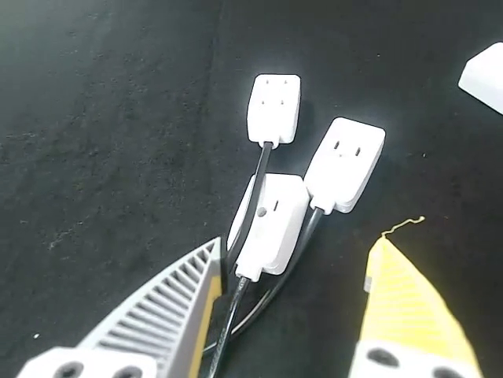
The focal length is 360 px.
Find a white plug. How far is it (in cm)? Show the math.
Position in the image: (343, 163)
Opposite edges: (315, 154), (368, 178)
Apparent span = √((368 − 315)² + (178 − 154)²) = 58 px
Real span ≈ 3.0 cm
Distance from the camera = focal length × real span ÷ apparent span = 360 × 3.0 ÷ 58 = 18.6 cm
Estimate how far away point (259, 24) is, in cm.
28.3
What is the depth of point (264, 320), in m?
0.169
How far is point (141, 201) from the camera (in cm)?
21.3
